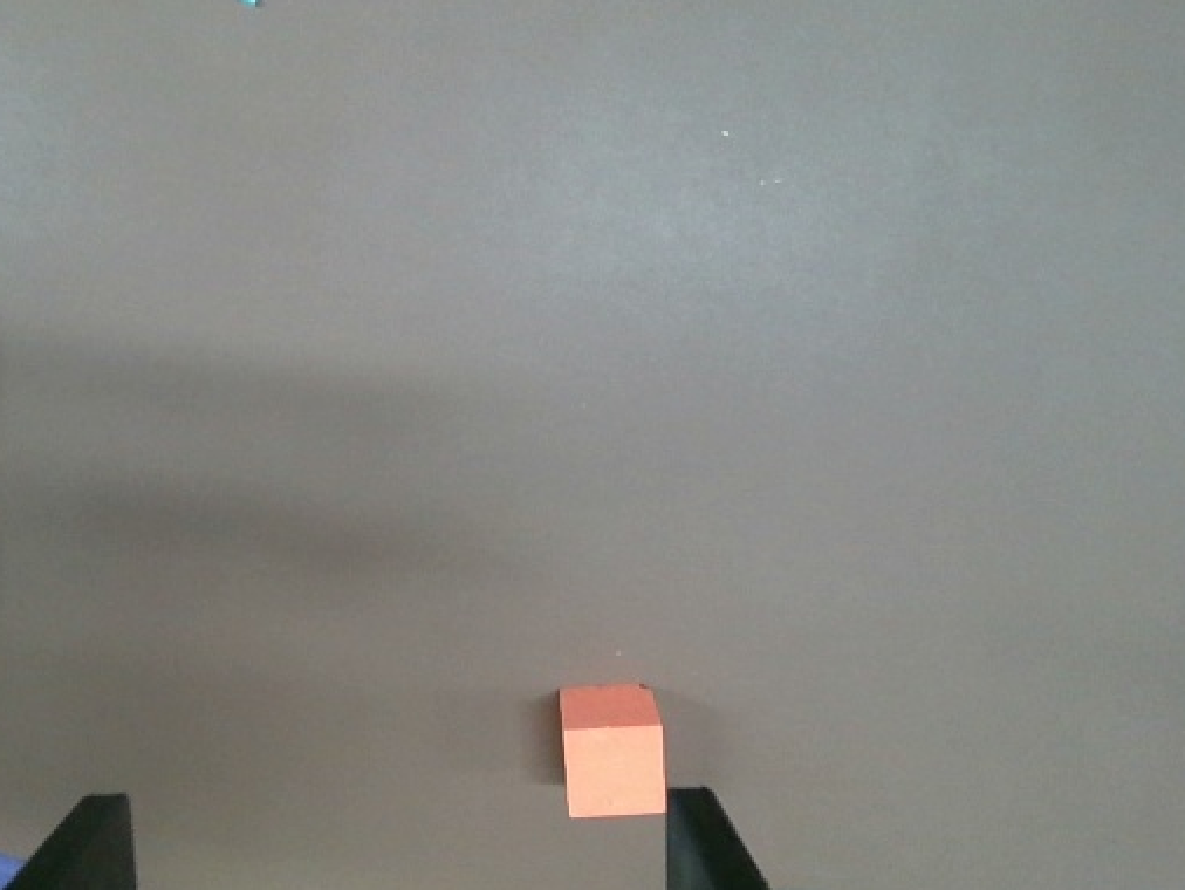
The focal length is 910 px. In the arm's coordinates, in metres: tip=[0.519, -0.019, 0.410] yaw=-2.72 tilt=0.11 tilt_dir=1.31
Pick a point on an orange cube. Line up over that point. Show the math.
Orange cube: at (610, 724)
Going straight down, the gripper lands at: (483, 436)
Gap right in the image ≈ 0.077 m
Gap up in the image ≈ -0.170 m
Image right, in the arm's axes = (cos(yaw), sin(yaw)) = (cos(-2.72), sin(-2.72)) = (-0.912, -0.409)
Image up, in the arm's axes = (-sin(yaw), cos(yaw)) = (0.409, -0.912)
Move = gap right * image right + gap up * image up = 0.077 * (-0.912, -0.409) + (-0.170) * (0.409, -0.912) = (-0.140, 0.124) m
Goal = tip + move = (0.519, -0.019) + (-0.140, 0.124) = (0.379, 0.105) m
Length of the move = sqrt((-0.140)^2 + 0.124^2) = 0.187 m
Lined up before moving (within 0.02 m)? 0.187 >= 0.02, so no
